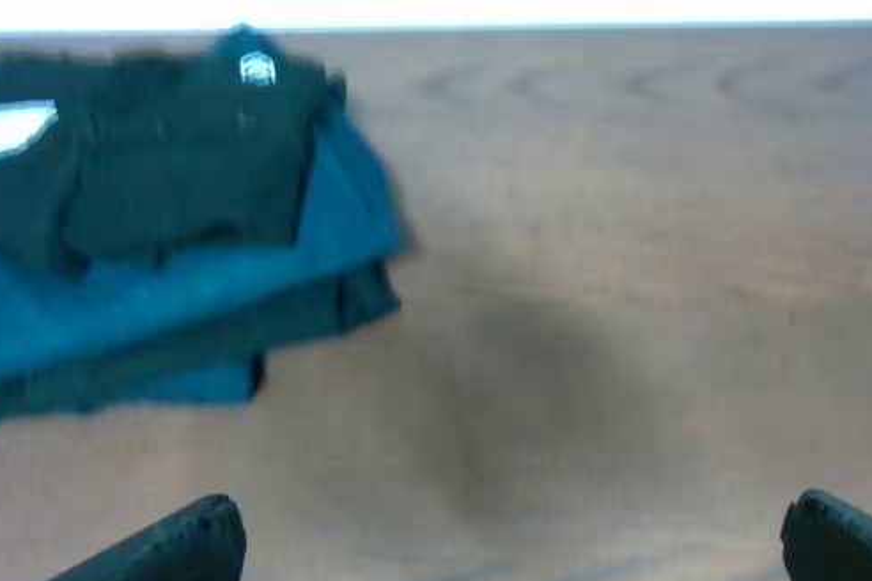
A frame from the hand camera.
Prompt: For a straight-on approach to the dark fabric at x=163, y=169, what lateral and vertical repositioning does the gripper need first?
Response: Left: 0.203 m, up: 0.005 m

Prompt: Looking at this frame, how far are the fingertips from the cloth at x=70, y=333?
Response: 0.342 m

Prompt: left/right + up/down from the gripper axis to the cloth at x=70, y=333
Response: Left: 0.254 m, down: 0.078 m

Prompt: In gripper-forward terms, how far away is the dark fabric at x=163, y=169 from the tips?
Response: 0.261 m

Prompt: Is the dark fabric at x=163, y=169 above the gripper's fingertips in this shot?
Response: Yes

